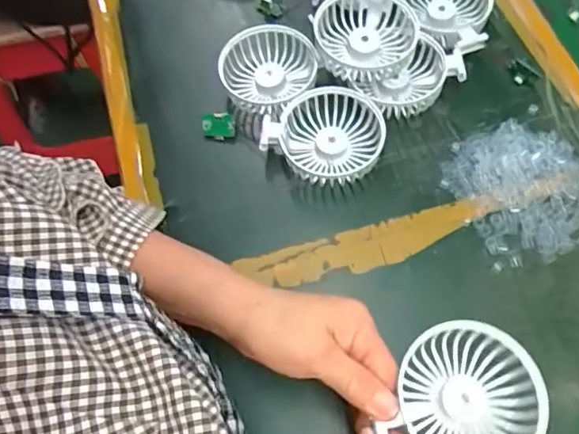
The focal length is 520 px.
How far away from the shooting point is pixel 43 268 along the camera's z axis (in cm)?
26.3

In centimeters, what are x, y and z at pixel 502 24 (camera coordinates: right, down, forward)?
(21.5, -19.5, 51.8)

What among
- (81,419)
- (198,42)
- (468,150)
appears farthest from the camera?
(198,42)

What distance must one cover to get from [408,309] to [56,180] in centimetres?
27.8

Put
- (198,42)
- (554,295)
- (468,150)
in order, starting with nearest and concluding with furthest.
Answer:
(554,295)
(468,150)
(198,42)

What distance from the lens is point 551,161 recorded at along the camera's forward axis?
43.7 centimetres

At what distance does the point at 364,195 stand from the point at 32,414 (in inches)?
12.27

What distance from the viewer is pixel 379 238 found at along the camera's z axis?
0.433m

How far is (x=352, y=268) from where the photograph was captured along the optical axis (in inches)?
16.55

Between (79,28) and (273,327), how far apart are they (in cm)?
76.7

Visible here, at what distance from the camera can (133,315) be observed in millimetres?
286

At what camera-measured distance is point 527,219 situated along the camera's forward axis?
1.387ft

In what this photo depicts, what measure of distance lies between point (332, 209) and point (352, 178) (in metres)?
0.041

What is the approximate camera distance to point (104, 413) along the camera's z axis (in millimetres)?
256

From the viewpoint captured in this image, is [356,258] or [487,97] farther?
[487,97]

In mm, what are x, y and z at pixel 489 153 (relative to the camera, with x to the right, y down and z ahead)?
(174, -56, 448)

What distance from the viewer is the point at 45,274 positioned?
0.859 ft

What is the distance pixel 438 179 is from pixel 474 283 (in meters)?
0.094

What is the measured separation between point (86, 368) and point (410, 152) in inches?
12.74

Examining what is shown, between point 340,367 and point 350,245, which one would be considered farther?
point 350,245

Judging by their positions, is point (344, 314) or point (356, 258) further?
point (356, 258)

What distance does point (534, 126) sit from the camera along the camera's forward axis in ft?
1.534

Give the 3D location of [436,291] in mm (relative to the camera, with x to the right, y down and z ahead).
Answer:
(118, 60, 414)
